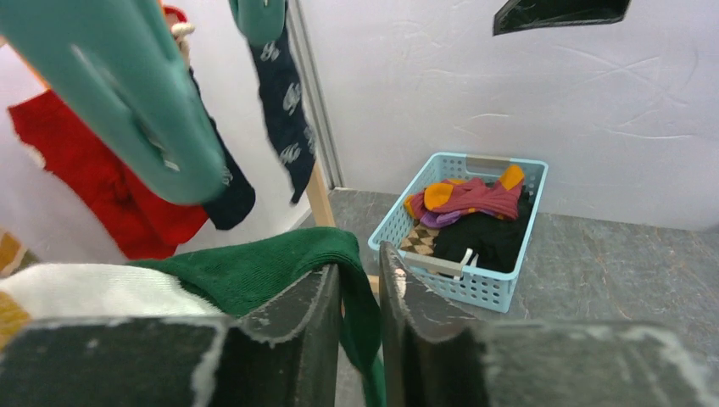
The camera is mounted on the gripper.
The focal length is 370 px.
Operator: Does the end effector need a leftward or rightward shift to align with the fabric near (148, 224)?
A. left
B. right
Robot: A.
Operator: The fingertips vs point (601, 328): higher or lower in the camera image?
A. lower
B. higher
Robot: B.
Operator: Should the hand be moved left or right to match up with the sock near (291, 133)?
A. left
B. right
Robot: A.
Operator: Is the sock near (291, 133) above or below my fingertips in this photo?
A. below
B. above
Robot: B.
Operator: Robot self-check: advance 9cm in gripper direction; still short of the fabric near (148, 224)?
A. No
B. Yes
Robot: B.
